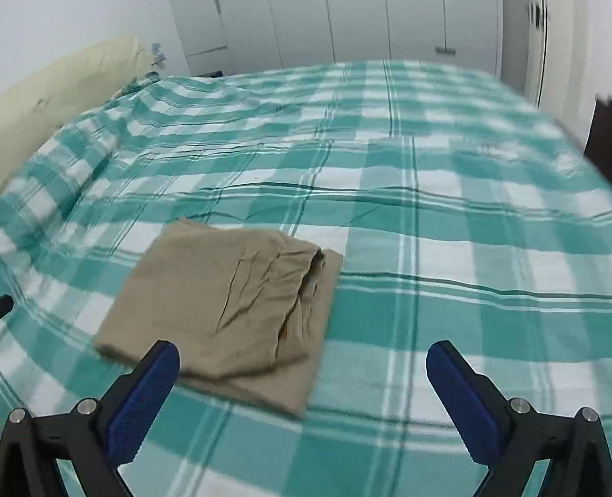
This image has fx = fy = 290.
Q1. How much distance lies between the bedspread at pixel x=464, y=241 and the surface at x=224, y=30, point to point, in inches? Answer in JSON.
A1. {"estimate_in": 88.4}

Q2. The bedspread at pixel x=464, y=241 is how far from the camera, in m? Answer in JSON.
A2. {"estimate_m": 0.370}

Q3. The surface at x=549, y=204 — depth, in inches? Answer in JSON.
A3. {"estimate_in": 15.2}

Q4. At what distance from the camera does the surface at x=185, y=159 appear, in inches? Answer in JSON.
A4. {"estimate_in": 27.6}

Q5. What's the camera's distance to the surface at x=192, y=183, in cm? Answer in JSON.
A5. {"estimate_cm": 59.6}

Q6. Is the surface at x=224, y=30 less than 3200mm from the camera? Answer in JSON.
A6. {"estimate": true}

